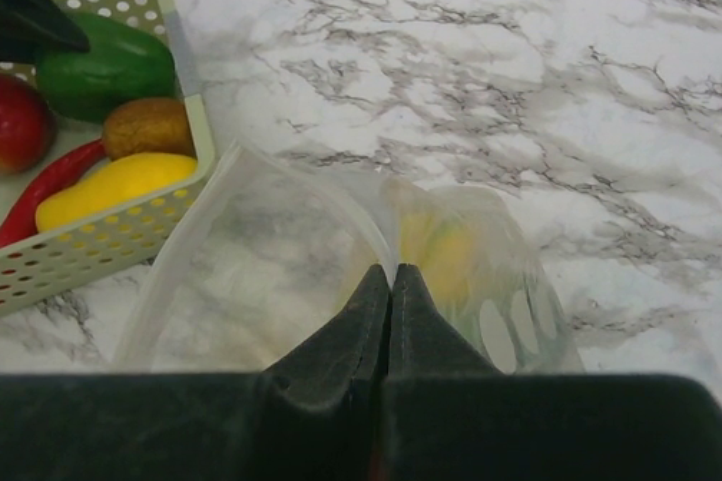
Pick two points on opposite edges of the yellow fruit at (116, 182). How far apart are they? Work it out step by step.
Physical size ≈ 10.7 cm
Endpoints: (37, 213), (186, 156)
Apparent size = √((186 - 37)² + (213 - 156)²) = 160 px
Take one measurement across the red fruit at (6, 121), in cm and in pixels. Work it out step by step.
Physical size ≈ 7.0 cm
Endpoints: (6, 76), (6, 172)
Apparent size = 172 - 76 = 96 px
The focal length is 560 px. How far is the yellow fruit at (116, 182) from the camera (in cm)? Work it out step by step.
Distance from the camera = focal length × physical size / apparent size = 560 × 10.7 / 160 = 37.5 cm
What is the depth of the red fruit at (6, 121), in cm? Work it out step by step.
Distance from the camera = focal length × physical size / apparent size = 560 × 7.0 / 96 = 40.8 cm
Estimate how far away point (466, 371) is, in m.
0.080
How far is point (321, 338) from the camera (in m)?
0.095
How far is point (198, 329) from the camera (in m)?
0.378
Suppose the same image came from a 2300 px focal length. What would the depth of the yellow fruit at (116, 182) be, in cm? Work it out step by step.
Distance from the camera = focal length × physical size / apparent size = 2300 × 10.7 / 160 = 153.8 cm
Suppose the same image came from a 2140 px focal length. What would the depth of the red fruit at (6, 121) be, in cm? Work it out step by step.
Distance from the camera = focal length × physical size / apparent size = 2140 × 7.0 / 96 = 156.0 cm
